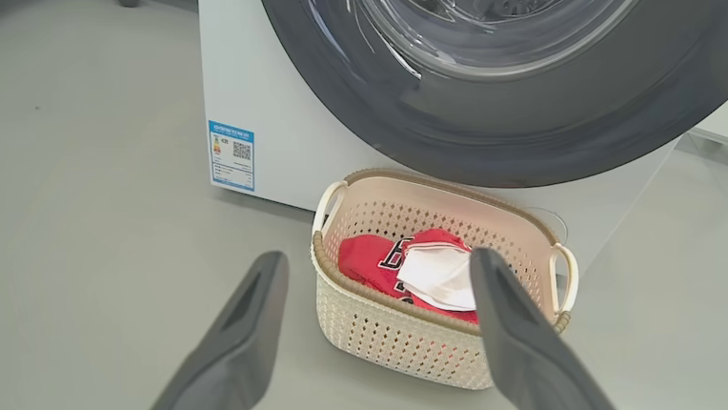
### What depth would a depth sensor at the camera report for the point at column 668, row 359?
632 millimetres

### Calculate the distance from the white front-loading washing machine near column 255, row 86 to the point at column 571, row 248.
471 millimetres

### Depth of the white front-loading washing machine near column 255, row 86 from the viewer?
572 millimetres

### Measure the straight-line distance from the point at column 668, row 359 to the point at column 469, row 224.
346 millimetres

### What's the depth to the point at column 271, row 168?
643 millimetres

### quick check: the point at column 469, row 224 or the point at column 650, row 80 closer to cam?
the point at column 650, row 80

